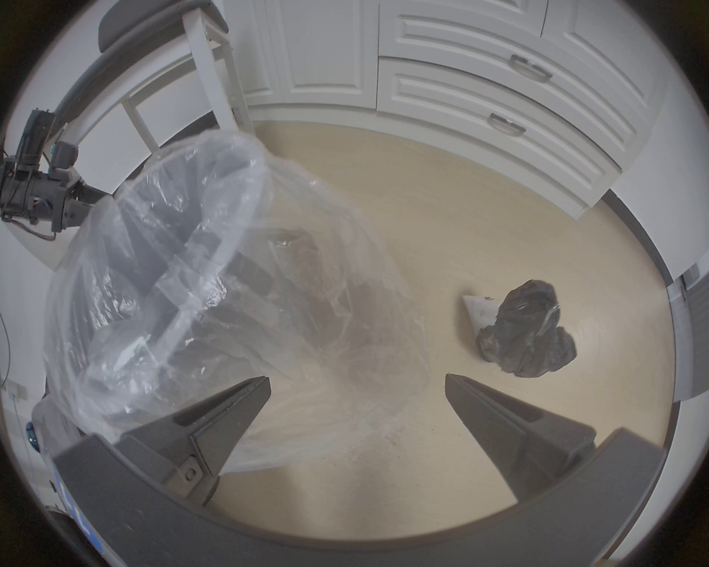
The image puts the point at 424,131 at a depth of five hundred six millimetres.
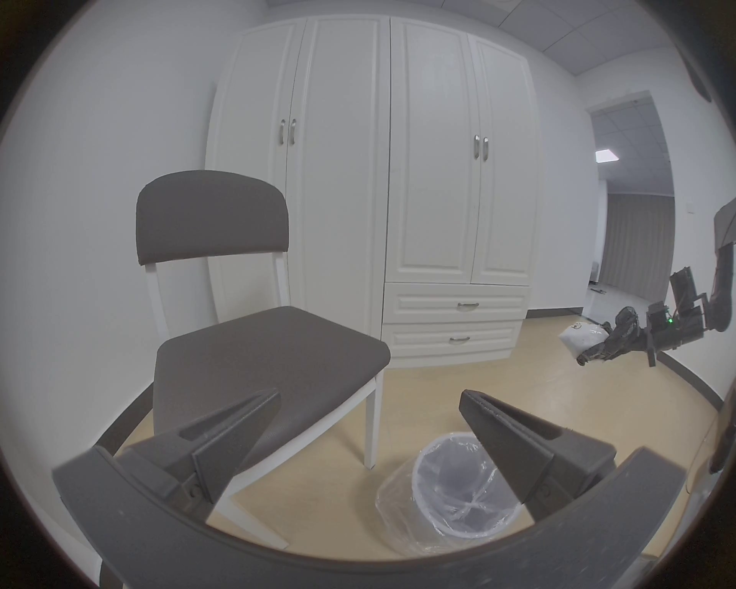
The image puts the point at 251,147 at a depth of six hundred twelve millimetres.
